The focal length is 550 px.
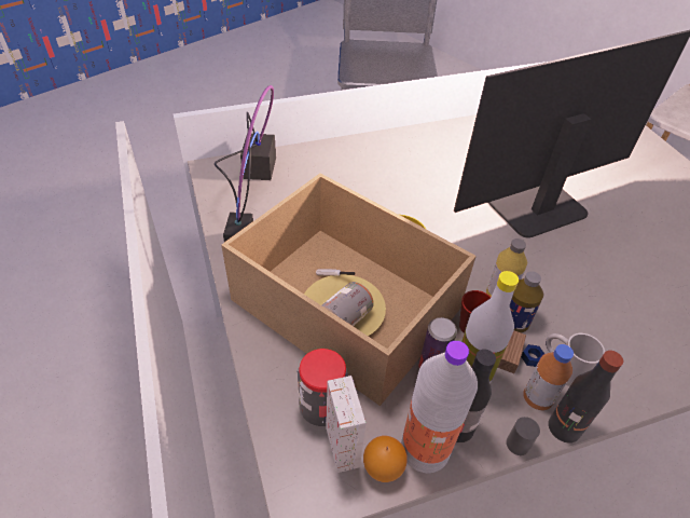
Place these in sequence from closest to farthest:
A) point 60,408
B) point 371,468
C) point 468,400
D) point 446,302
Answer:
1. point 468,400
2. point 371,468
3. point 446,302
4. point 60,408

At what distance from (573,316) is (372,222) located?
48.4 centimetres

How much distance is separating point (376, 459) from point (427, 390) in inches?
7.42

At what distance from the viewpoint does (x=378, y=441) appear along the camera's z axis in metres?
0.92

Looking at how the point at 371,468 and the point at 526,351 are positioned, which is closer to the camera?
the point at 371,468

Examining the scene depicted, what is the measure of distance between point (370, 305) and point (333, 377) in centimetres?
24.3

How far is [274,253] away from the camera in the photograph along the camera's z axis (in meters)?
1.23

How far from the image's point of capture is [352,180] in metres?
1.50

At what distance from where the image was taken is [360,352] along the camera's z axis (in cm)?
96.5

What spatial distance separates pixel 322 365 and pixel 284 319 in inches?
7.12

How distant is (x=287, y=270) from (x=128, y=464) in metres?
0.88

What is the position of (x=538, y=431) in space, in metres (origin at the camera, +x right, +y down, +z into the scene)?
(0.333, 0.295, 0.944)

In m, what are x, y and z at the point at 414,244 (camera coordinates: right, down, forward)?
(0.147, -0.031, 1.161)

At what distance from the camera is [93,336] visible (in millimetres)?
1964

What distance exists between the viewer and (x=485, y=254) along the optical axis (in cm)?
132.2

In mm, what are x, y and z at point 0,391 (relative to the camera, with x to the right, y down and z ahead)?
(-1130, 433, 1803)

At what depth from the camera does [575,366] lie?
1037 mm

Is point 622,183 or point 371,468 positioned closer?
point 371,468

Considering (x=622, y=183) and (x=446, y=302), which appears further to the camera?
(x=622, y=183)

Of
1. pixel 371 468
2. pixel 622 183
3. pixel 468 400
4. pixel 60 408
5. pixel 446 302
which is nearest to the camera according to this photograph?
pixel 468 400

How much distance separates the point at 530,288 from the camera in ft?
3.56

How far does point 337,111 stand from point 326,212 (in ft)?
1.38

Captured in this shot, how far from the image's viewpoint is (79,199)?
2.46 m
